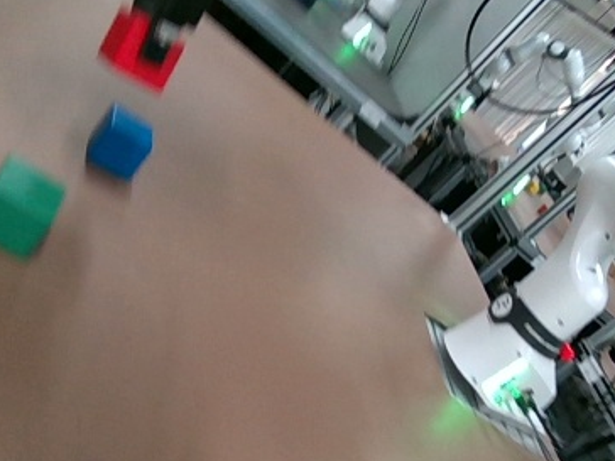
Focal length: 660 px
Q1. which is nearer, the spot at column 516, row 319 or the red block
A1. The red block.

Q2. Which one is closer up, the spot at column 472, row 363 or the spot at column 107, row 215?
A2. The spot at column 107, row 215.

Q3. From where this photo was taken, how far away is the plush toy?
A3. Not in this picture.

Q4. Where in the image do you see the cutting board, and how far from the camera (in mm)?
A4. No cutting board in this image.

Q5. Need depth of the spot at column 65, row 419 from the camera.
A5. Roughly 443 millimeters.

